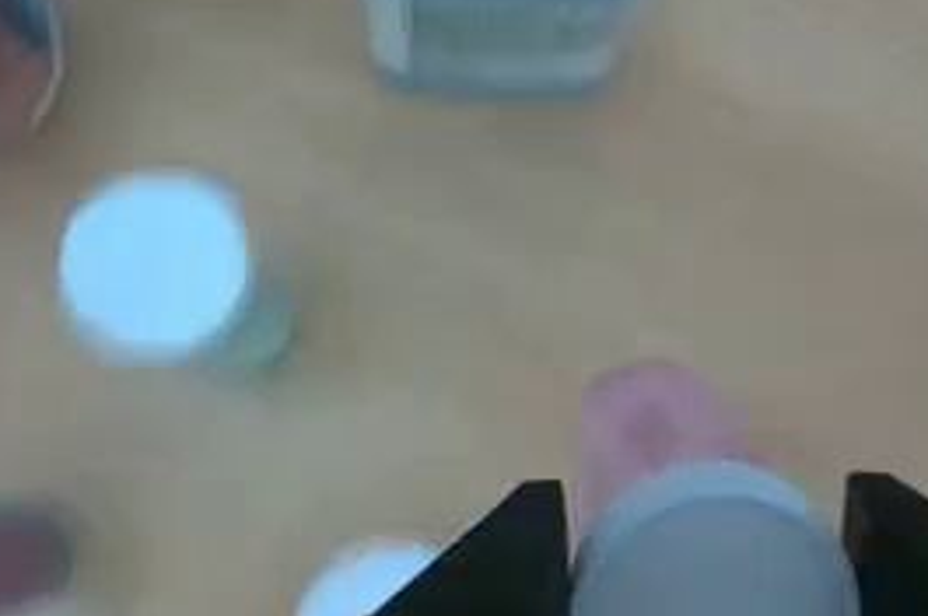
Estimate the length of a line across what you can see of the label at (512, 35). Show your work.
Physical span: about 4.4 cm
Edges: (369, 28), (618, 41)
Span in pixels = sqrt((618 - 369)^2 + (41 - 28)^2) = 249 px
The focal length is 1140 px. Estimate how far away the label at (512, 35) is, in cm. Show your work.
Distance from the camera = focal length * physical span / span in pixels = 1140 * 4.4 / 249 = 20.1 cm
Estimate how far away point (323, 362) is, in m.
0.221
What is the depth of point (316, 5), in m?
0.230
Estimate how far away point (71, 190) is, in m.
0.219
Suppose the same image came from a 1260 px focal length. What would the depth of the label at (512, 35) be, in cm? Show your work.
Distance from the camera = focal length * physical span / span in pixels = 1260 * 4.4 / 249 = 22.3 cm
